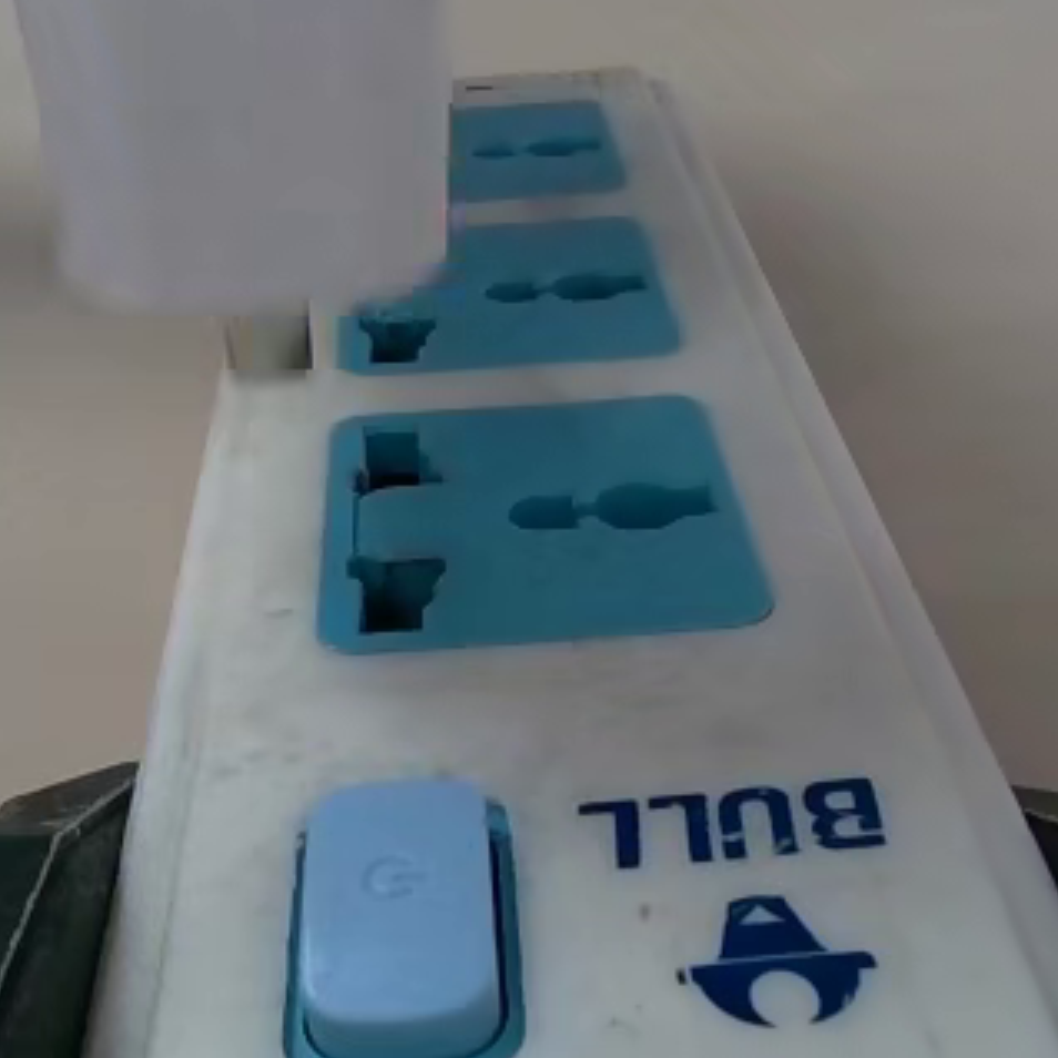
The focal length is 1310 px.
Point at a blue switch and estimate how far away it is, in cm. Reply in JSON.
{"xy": [394, 906], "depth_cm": 7.0}
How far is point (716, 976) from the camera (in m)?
0.069
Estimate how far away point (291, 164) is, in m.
0.080
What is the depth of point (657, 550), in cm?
9.7
